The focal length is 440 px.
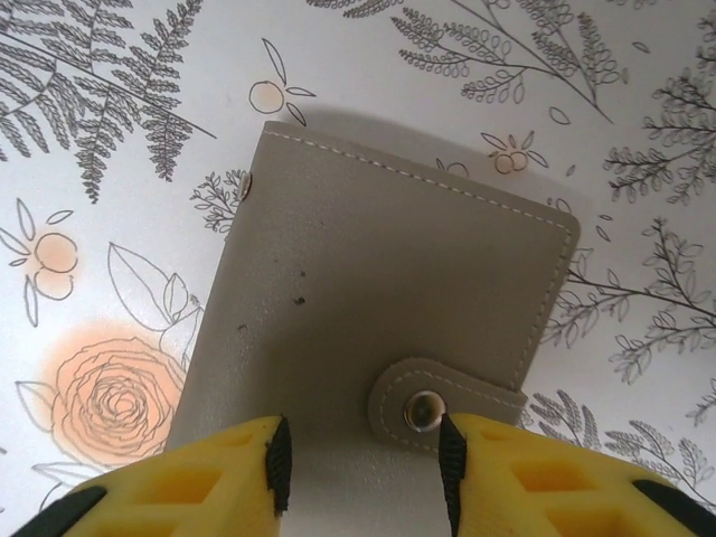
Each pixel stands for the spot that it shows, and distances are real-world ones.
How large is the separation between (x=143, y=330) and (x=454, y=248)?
0.083m

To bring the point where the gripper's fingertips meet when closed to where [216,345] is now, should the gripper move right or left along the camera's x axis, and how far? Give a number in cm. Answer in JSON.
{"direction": "left", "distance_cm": 3.4}

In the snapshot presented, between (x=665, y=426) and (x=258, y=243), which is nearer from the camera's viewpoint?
(x=258, y=243)

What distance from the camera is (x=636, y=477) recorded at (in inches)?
2.47

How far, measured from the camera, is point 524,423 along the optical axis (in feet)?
0.418

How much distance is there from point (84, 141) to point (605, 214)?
0.450ft

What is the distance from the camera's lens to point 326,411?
0.100 meters

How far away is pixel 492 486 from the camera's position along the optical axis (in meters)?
0.062

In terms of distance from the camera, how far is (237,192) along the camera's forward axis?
0.111 meters

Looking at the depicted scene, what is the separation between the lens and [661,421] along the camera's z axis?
0.131 meters

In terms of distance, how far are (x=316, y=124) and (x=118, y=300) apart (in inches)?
2.71

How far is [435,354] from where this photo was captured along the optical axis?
0.101 metres

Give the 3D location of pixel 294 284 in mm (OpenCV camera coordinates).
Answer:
(-15, 4, 96)

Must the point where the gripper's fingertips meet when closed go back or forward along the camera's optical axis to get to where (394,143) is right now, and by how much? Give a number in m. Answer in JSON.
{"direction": "forward", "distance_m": 0.019}

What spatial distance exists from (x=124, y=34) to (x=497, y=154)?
97 millimetres

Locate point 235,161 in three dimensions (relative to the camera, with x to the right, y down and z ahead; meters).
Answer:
(-0.032, -0.027, 0.110)

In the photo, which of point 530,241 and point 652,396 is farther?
point 652,396

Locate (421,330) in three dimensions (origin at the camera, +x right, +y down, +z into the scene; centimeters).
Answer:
(1.4, 1.4, 10.0)

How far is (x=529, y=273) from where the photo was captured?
103 millimetres

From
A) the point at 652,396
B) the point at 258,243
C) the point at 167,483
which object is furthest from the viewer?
the point at 652,396

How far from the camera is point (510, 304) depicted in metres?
0.103

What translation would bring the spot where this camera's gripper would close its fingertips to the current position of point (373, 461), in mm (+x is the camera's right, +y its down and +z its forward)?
(2, 10, 10)

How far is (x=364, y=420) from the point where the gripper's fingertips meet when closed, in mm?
8

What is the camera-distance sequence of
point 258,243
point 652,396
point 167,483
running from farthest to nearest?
point 652,396 → point 258,243 → point 167,483

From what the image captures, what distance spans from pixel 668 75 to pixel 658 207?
0.035m

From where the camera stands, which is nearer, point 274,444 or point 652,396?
point 274,444

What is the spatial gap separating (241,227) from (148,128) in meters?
0.038
